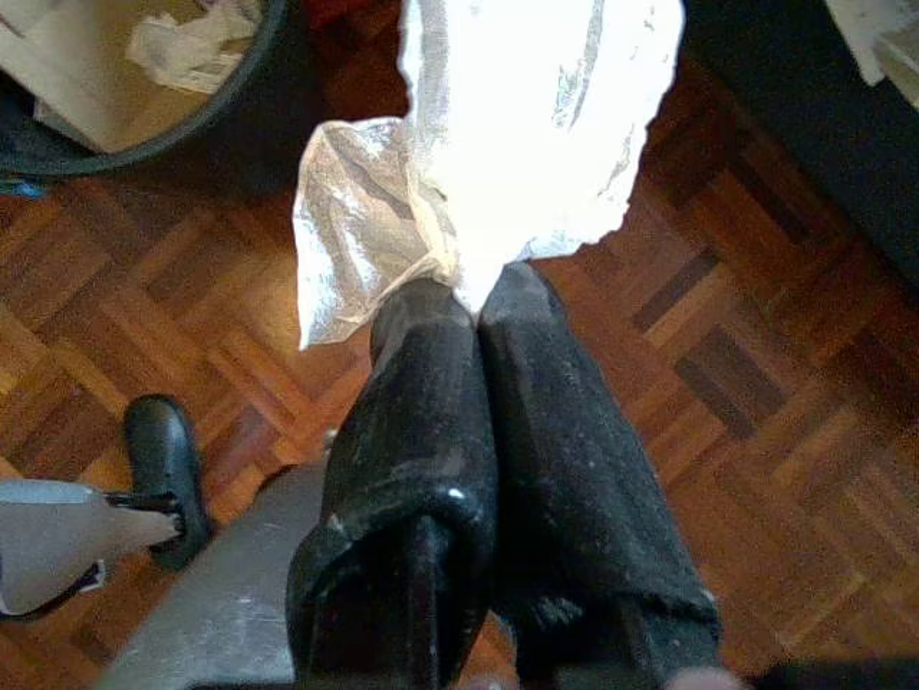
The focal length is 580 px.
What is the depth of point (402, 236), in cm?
10.2
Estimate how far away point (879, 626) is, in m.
0.715
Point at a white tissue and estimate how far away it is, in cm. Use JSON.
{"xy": [394, 186], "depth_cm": 10.4}
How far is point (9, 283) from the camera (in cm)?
72.1
